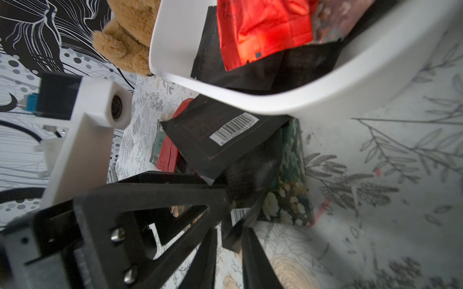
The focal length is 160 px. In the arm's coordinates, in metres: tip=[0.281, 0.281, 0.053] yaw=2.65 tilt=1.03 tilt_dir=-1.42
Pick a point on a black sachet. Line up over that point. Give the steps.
Black sachet: pixel (235, 233)
Spot straight below the gripper: (266, 228)
Offset right in the picture ≈ -0.016 m
Offset up in the picture ≈ -0.003 m
Picture right, in the arm's axes = (cos(yaw), sin(yaw)) = (cos(2.65), sin(2.65)) = (-0.882, 0.472)
Picture up, in the arm's axes = (-sin(yaw), cos(yaw)) = (-0.472, -0.882)
Move = offset right × picture right + offset up × picture up = -0.016 × (-0.882, 0.472) + (-0.003) × (-0.472, -0.882) = (0.016, -0.005) m
New position = tip + move = (0.281, 0.281) + (0.016, -0.005) = (0.297, 0.276) m
Length of the move = √(0.016² + (-0.005)²) = 0.017 m
Lined up already (within 0.02 m)? 0.017 < 0.02, so yes
